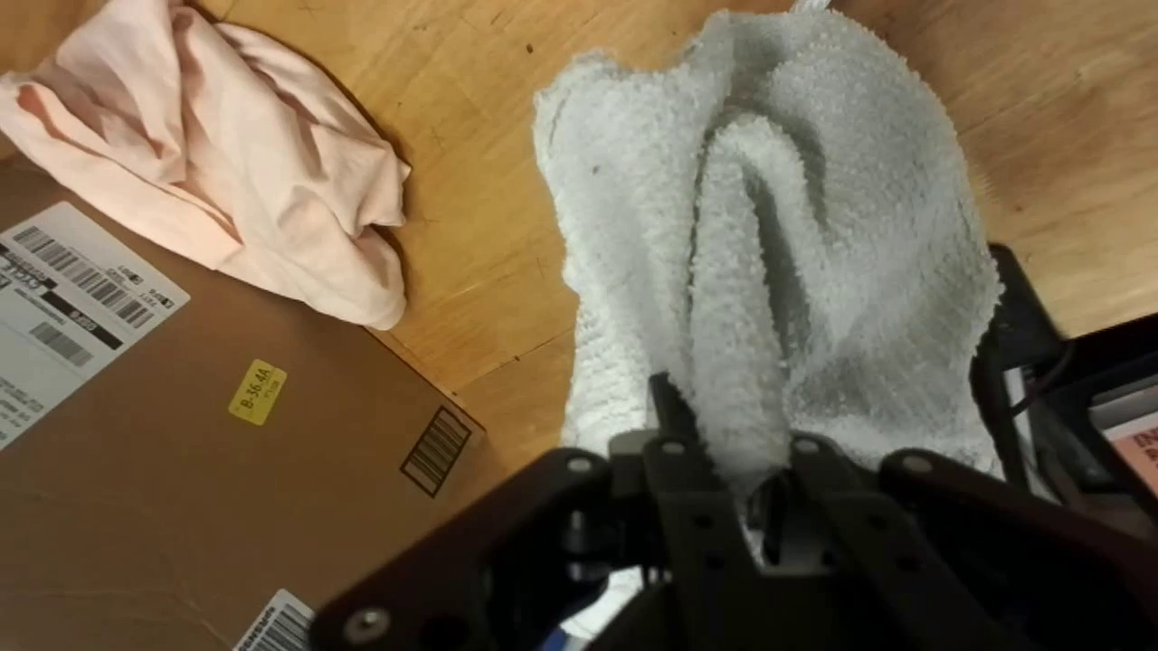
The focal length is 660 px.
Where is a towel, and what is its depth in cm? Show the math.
Location: (175, 116)
Endpoints: (43, 62), (397, 225)
Span in pixels = √((397 - 43)² + (225 - 62)²) = 390 px
True span ≈ 25.5 cm
Depth = focal length · true span / span in pixels = 660 · 25.5 / 390 = 43.2 cm
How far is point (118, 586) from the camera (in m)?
0.382
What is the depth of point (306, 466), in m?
0.483
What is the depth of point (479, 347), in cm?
54.3
